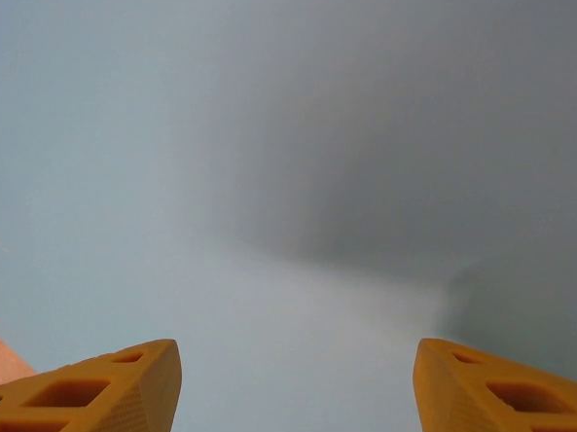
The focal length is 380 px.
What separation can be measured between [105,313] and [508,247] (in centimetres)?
16.9

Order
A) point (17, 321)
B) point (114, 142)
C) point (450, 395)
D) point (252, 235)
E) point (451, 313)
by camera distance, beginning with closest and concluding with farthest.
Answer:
point (450, 395) < point (451, 313) < point (252, 235) < point (114, 142) < point (17, 321)

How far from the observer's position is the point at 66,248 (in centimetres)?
18.3

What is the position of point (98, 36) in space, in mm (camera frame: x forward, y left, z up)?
(141, 69, 66)

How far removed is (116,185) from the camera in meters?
0.154

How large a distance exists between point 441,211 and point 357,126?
30 millimetres

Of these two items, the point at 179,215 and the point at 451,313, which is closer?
the point at 451,313

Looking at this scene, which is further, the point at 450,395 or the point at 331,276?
the point at 331,276

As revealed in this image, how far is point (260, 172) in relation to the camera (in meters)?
0.119

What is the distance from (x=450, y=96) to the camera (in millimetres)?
87

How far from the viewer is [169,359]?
0.088m

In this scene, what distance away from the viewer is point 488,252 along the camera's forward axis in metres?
0.090

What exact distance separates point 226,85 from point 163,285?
0.083m

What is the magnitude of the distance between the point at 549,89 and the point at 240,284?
10.2cm

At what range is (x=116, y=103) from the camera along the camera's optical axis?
0.144m

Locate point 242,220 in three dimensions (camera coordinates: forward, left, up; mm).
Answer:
(126, 15, -1)

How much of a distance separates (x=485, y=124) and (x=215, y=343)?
11.7cm

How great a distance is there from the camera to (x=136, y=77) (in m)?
0.136

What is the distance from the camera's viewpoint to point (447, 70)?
0.284ft

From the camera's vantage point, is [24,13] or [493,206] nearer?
[493,206]

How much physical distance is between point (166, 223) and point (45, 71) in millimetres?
86

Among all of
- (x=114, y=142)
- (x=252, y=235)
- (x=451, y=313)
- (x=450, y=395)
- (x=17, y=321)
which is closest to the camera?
(x=450, y=395)

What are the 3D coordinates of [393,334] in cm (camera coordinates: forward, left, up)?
(10.8, -3.0, -3.4)
